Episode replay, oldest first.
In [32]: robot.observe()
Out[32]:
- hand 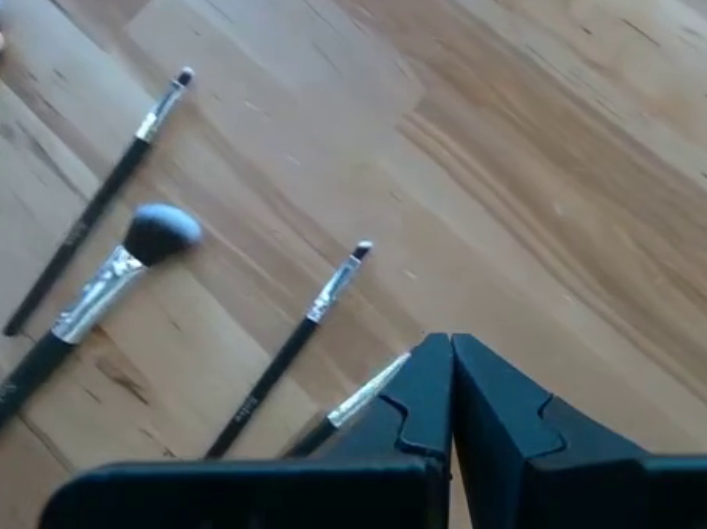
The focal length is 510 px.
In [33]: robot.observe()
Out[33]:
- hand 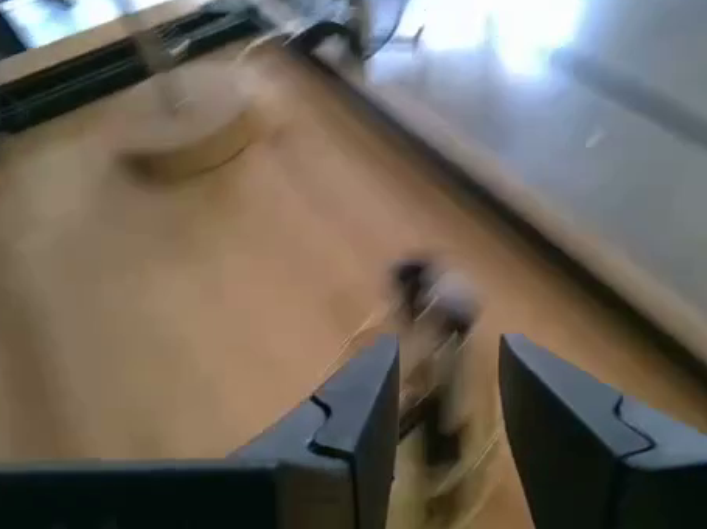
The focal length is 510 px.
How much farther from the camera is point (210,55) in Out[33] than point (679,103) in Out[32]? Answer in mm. 420 mm
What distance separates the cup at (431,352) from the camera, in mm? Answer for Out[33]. 208 mm
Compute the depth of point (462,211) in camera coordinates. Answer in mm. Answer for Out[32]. 201 mm
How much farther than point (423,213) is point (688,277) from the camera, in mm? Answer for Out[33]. 825 mm
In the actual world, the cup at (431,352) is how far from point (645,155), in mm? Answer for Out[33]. 1647 mm
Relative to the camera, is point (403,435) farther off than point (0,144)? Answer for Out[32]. No
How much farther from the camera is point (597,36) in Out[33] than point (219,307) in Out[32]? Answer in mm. 1776 mm
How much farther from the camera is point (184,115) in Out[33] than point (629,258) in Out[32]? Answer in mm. 301 mm
